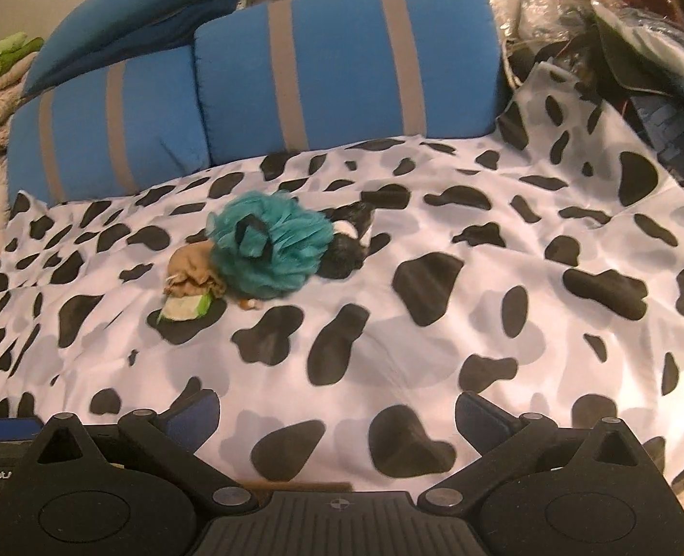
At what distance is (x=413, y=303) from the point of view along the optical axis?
0.33 meters

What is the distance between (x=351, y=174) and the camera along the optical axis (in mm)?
557

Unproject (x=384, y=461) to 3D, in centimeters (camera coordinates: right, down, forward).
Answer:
(3.3, 13.7, 24.8)

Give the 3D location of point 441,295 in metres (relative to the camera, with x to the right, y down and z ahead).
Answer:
(0.091, 0.016, 0.324)

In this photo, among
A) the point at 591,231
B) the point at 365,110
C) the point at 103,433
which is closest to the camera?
the point at 103,433

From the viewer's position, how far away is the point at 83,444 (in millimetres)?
60

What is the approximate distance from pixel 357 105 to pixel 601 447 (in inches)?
25.27

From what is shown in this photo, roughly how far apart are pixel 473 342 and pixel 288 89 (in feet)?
1.79

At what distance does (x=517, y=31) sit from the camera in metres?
0.53

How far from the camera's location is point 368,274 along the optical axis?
0.37m

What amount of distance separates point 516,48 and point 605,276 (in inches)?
19.32

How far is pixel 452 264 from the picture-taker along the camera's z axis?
34.6 cm

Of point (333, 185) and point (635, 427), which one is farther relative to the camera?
point (333, 185)

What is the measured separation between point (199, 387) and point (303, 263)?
0.492ft

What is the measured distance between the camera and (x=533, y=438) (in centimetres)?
7.2

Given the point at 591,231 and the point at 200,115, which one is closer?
the point at 591,231

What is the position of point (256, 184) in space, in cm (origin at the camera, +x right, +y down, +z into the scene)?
(-15.0, -16.5, 61.0)

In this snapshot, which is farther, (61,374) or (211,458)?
(61,374)

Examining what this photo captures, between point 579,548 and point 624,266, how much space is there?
387mm

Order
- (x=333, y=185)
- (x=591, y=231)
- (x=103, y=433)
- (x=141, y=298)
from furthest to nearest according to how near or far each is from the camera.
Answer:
1. (x=333, y=185)
2. (x=141, y=298)
3. (x=591, y=231)
4. (x=103, y=433)

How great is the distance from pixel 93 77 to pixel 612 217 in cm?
98.3

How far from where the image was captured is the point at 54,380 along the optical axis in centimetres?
30.9

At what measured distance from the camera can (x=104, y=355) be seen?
1.068 feet
